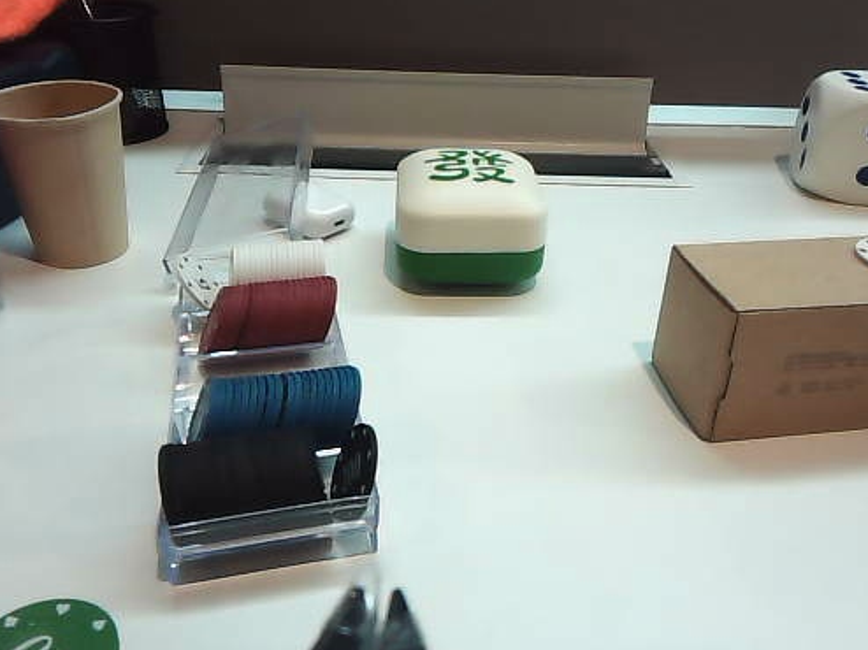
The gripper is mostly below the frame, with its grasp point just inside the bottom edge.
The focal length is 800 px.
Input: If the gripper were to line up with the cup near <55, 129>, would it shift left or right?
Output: For the cup near <55, 129>, it's left.
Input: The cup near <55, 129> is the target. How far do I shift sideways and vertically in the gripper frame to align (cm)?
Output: Move the gripper 20.2 centimetres left and 4.5 centimetres down.
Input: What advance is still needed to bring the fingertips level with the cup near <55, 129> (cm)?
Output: 34.6 centimetres ahead.
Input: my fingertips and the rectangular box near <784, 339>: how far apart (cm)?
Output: Roughly 27.9 centimetres.
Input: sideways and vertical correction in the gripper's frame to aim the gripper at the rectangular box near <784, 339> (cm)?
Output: Go 14.5 centimetres right and 9.5 centimetres down.
